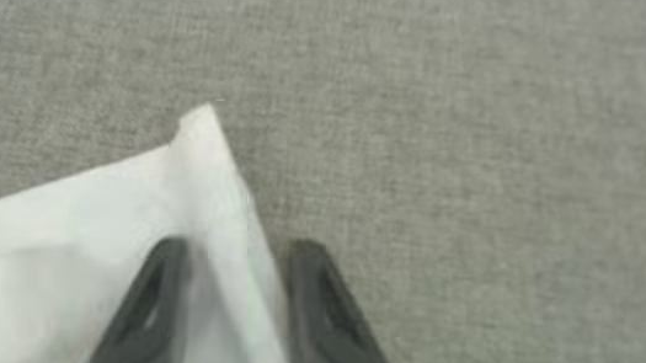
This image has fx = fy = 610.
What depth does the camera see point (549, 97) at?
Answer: 12.0 centimetres
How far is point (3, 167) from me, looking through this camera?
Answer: 9.9 centimetres
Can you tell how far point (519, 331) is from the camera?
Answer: 10.2 centimetres
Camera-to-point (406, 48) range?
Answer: 12.1 centimetres
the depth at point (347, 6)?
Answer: 12.3 centimetres
